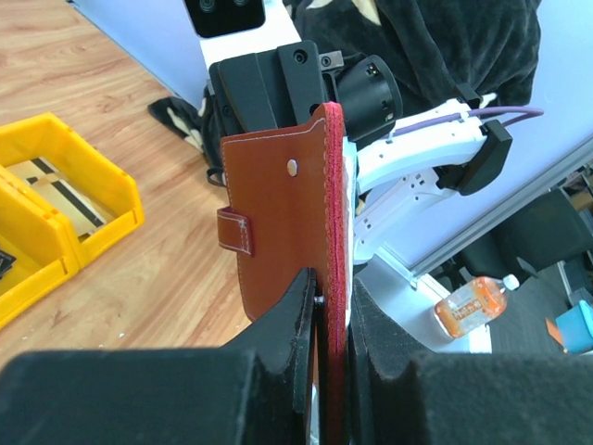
Operator: is the leather at (x=283, y=232) more distant from the lens than the spot at (x=120, y=285)
Answer in JSON.
Robot: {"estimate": false}
Operator: Quick one: depth of the spot at (x=212, y=322)? Report lengths in inches. Answer in JSON.
Robot: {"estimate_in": 23.5}
Operator: closer one? the spot at (x=205, y=289) / the spot at (x=184, y=164)
Answer in JSON.
Robot: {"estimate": "spot at (x=205, y=289)"}
Operator: please estimate depth for the spot at (x=587, y=267)
Report lengths in inches. Answer in JSON.
Robot: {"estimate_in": 172.1}
Operator: Find the distance between the spot at (x=184, y=164) and the leather at (x=283, y=232). Report lengths in inches. Answer in JSON.
Robot: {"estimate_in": 25.7}
Operator: Depth to the spot at (x=81, y=309), please. Report lengths in inches. Answer in JSON.
Robot: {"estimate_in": 20.0}
Operator: The spot at (x=81, y=309) and the spot at (x=587, y=267): distance? Report lengths in inches. Answer in JSON.
Robot: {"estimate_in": 211.3}
